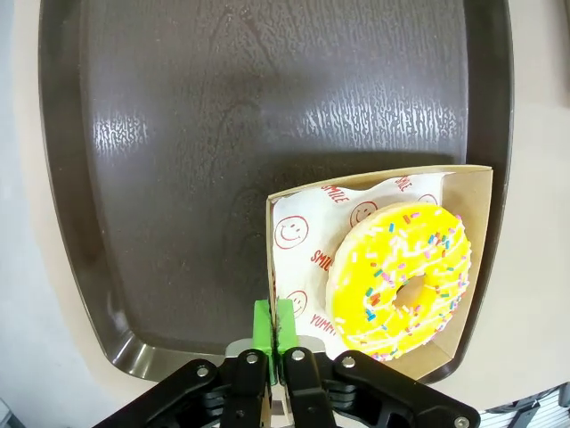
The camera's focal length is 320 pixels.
Q: Point (315,103) is how far from the camera?
A: The camera is separated from point (315,103) by 175 mm.
Q: what depth is point (256,124) at
A: The z-distance from the camera to point (256,124) is 181 mm.
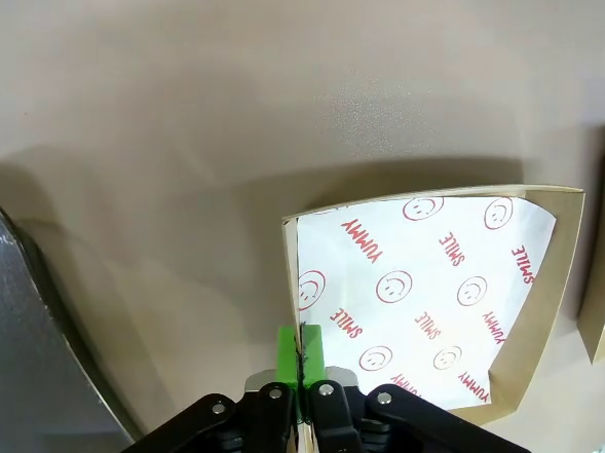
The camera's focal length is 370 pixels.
Q: Point (567,160) is how far from the camera?
A: The camera is separated from point (567,160) by 155 mm.
Q: what depth is point (312,187) at
A: The z-distance from the camera to point (312,187) is 146 mm.
